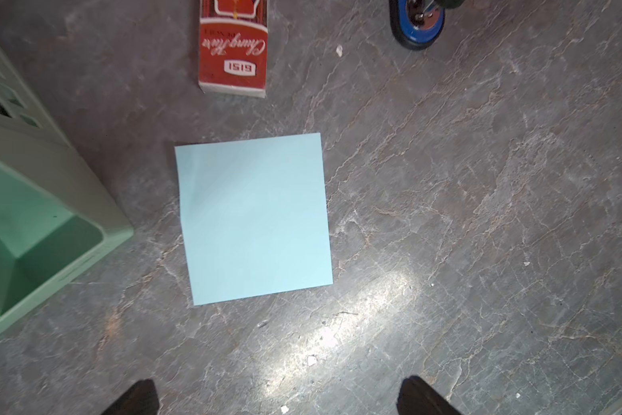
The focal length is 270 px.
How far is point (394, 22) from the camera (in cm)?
21.2
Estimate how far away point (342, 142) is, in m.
0.222
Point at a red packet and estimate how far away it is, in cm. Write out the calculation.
Location: (234, 21)
Edges: (199, 47), (266, 48)
Apparent size = sqrt((266 - 199)^2 + (48 - 47)^2) = 67 px
Physical size ≈ 4.6 cm
Depth = focal length * physical size / apparent size = 270 * 4.6 / 67 = 18.5 cm
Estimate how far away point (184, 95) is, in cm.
20.4
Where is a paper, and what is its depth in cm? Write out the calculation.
Location: (253, 196)
Edges: (181, 226), (326, 212)
Apparent size = sqrt((326 - 181)^2 + (226 - 212)^2) = 146 px
Physical size ≈ 11.8 cm
Depth = focal length * physical size / apparent size = 270 * 11.8 / 146 = 21.8 cm
